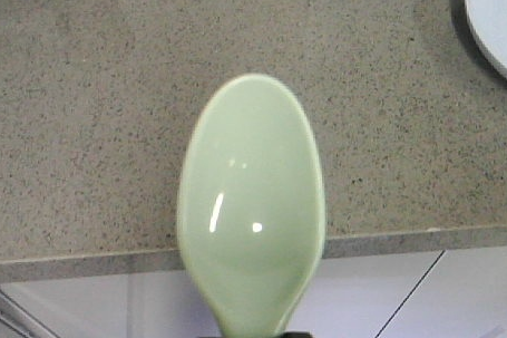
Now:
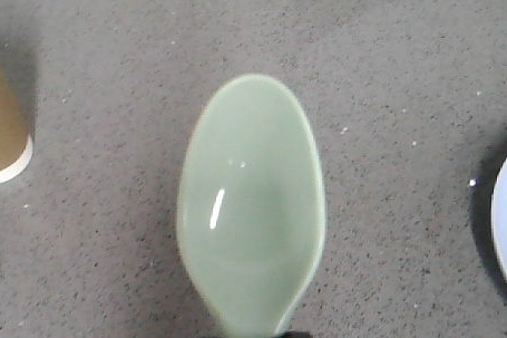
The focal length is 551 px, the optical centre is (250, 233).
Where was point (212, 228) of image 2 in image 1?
moved
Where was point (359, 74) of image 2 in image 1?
out of view
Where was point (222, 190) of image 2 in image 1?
moved
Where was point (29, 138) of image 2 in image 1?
out of view
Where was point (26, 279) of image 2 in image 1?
[88, 30]
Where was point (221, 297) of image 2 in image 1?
moved
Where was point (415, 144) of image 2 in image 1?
out of view
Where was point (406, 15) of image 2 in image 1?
out of view
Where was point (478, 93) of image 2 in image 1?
out of view
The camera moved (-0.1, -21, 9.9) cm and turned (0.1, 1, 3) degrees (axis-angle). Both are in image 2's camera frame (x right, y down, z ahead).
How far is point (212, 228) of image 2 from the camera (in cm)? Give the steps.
Same point in image 1: it moved, so can't triangulate
Depth by eye: about 13.0 cm
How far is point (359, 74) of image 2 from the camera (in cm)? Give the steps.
Same point in image 1: out of view, so can't triangulate
Depth by eye: about 48.1 cm
